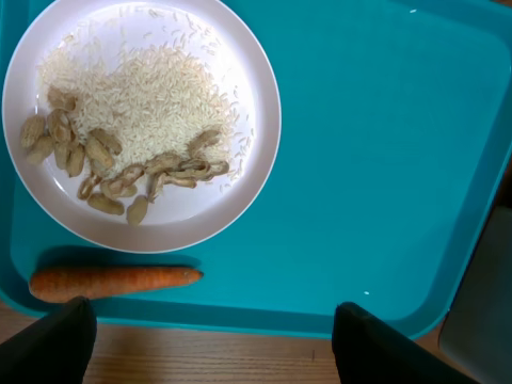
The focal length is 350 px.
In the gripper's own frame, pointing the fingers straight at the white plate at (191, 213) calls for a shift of 2 cm left and 6 cm down.
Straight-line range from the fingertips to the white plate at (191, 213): 18 cm.
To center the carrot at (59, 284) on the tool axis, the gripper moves 11 cm left and 10 cm down.
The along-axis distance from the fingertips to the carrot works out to 13 cm.
